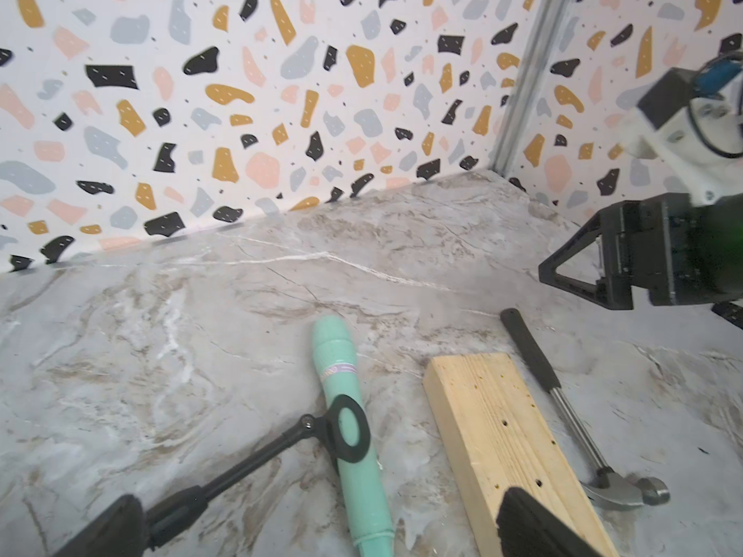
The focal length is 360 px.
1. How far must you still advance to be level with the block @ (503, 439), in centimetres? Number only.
15.6
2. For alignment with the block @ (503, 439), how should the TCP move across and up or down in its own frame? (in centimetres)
right: 15.0, down: 13.9
